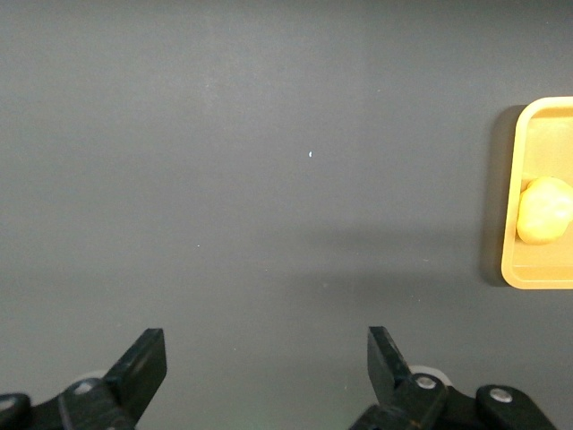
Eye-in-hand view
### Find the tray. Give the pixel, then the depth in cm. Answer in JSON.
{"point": [537, 274], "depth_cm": 50}

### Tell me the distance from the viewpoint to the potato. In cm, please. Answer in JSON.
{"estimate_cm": 46}

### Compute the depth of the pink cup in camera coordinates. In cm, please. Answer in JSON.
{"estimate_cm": null}

